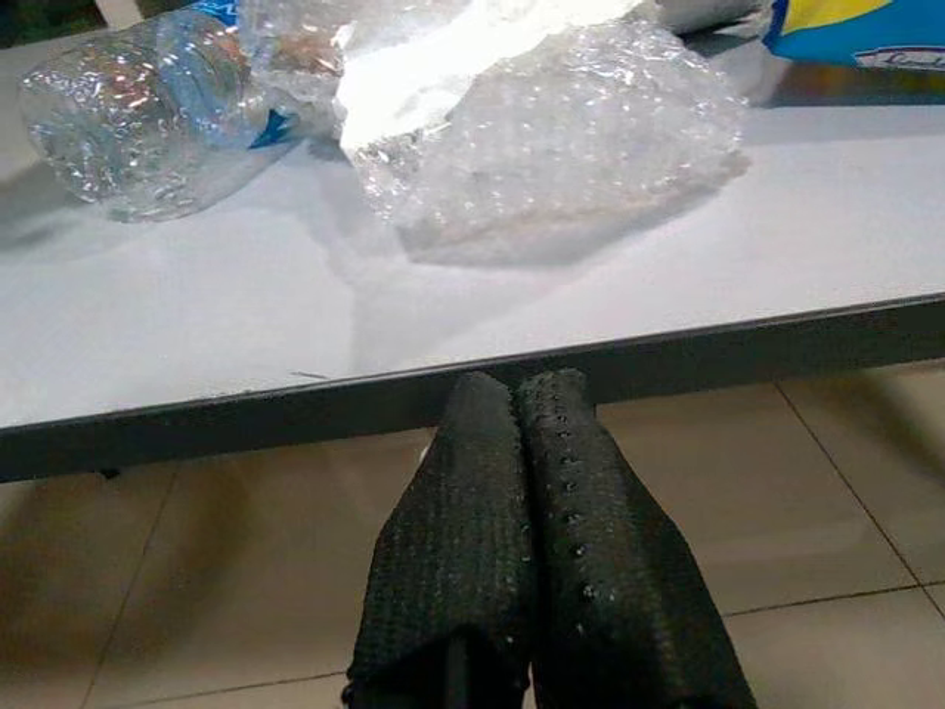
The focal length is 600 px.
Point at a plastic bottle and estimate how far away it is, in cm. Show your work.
Pixel: (149, 118)
Edges: (55, 171), (248, 70)
Apparent span = √((248 - 55)² + (171 - 70)²) = 218 px
Real span ≈ 7.5 cm
Distance = focal length × real span / apparent span = 600 × 7.5 / 218 = 20.6 cm
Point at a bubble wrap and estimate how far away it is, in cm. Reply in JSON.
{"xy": [606, 124], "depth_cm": 15.3}
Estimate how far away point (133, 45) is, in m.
0.203
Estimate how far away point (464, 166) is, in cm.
15.8
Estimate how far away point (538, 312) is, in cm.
15.0
